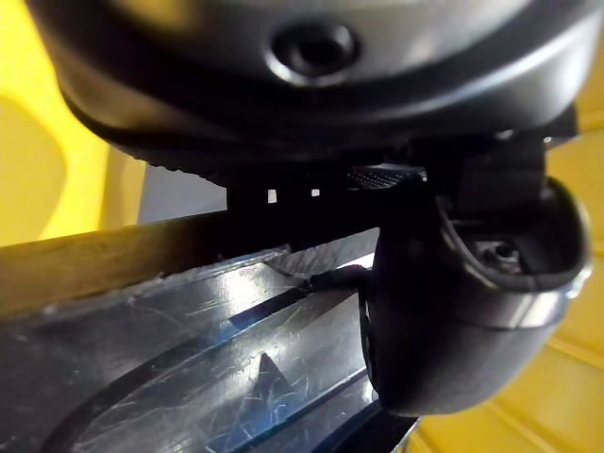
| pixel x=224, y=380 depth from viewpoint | 8.2 centimeters |
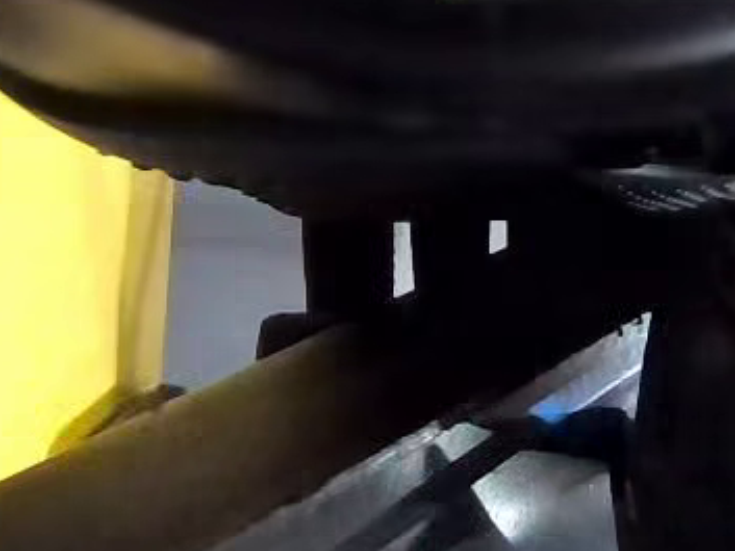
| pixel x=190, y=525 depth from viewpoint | 6.6 centimeters |
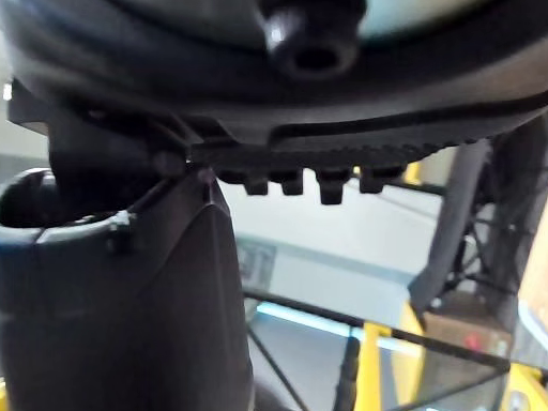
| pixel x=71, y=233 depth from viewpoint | 5.4 centimeters |
